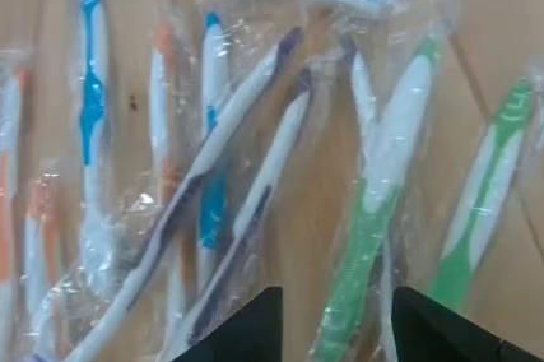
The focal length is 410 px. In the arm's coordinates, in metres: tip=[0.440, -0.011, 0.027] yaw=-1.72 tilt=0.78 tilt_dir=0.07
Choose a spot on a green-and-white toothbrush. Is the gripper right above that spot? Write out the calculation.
Green-and-white toothbrush: at (375, 250)
Going straight down, the gripper lands at: (358, 320)
Error right in the picture ≈ 0.007 m
Error up in the picture ≈ 0.022 m
Picture right, in the arm's axes = (cos(yaw), sin(yaw)) = (cos(-1.72), sin(-1.72)) = (-0.149, -0.989)
Picture up, in the arm's axes = (-sin(yaw), cos(yaw)) = (0.989, -0.149)
Move = error right * picture right + error up * picture up = 0.007 * (-0.149, -0.989) + 0.022 * (0.989, -0.149) = (0.021, -0.010) m
Target = tip + move = (0.440, -0.011) + (0.021, -0.010) = (0.461, -0.021) m
Length of the move = sqrt(0.021^2 + (-0.010)^2) = 0.023 m
Lined up (within 0.02 m)? 0.023 >= 0.02, so no
